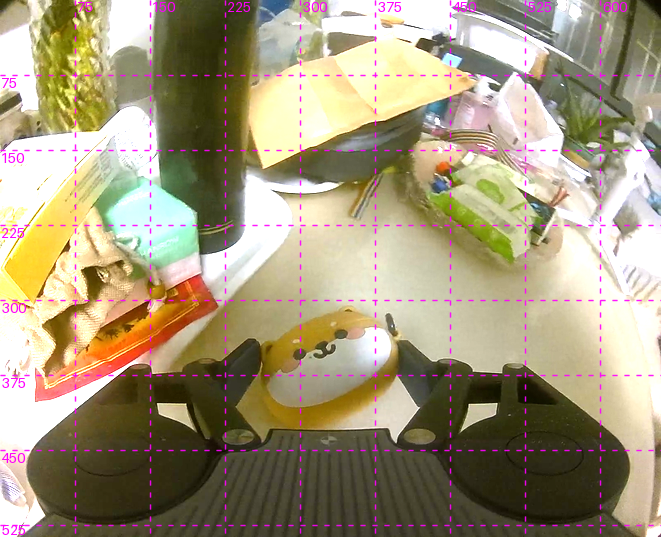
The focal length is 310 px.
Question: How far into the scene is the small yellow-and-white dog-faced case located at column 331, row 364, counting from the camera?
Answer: about 121 millimeters

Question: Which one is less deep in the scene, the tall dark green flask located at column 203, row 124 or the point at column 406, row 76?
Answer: the tall dark green flask located at column 203, row 124

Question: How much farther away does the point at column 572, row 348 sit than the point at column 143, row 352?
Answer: about 66 millimeters

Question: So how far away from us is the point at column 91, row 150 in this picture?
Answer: about 112 millimeters

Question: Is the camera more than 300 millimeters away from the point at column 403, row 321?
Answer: no

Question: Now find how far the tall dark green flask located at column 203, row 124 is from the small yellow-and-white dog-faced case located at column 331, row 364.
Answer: about 150 millimeters

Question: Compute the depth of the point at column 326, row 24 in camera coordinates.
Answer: about 394 millimeters

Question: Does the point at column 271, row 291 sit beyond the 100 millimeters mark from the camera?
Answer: yes

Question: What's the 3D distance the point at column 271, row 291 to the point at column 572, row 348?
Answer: about 272 millimeters

